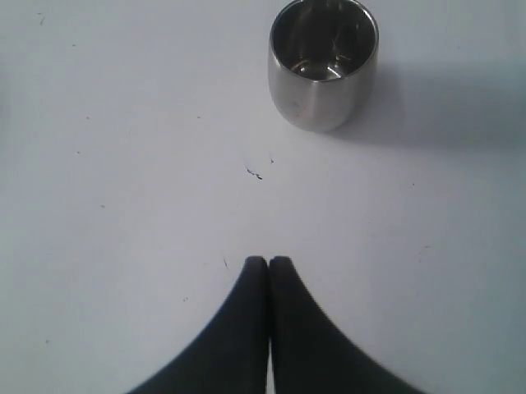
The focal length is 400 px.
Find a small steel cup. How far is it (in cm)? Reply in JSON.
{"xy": [324, 40], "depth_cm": 29.9}
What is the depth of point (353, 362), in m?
0.07
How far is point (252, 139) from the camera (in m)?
0.32
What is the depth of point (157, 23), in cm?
37.5
